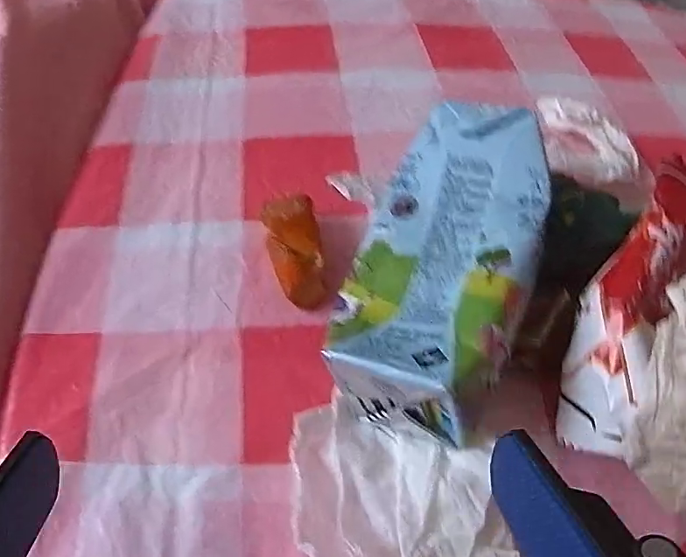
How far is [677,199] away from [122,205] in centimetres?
23.8

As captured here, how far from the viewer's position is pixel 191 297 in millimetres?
208

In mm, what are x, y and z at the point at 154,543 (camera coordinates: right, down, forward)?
(-59, 87, 153)

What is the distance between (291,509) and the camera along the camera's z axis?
0.164m

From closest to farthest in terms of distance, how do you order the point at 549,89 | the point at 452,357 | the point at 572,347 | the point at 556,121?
the point at 452,357 < the point at 572,347 < the point at 556,121 < the point at 549,89

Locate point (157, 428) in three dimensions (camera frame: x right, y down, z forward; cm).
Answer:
(-6.4, 5.3, 17.7)

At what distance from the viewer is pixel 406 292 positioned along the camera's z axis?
0.175m

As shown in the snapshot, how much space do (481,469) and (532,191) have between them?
0.322 feet

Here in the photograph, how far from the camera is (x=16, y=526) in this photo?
0.258ft

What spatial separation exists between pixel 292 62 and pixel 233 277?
6.06 inches

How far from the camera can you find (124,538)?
0.152 meters

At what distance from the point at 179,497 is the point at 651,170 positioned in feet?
0.933

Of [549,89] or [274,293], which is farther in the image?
[549,89]

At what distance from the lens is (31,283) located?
0.681 feet

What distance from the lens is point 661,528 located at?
16.1cm

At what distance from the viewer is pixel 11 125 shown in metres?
0.227

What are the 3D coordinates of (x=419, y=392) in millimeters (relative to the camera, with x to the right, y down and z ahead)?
(21, 31, 145)

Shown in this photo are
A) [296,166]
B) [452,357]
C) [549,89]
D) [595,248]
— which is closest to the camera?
[452,357]

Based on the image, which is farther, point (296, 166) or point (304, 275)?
point (296, 166)

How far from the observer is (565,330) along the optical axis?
7.24 inches

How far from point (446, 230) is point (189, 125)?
0.154 meters

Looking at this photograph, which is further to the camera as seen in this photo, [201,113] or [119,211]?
[201,113]

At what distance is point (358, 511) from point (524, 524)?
79 mm
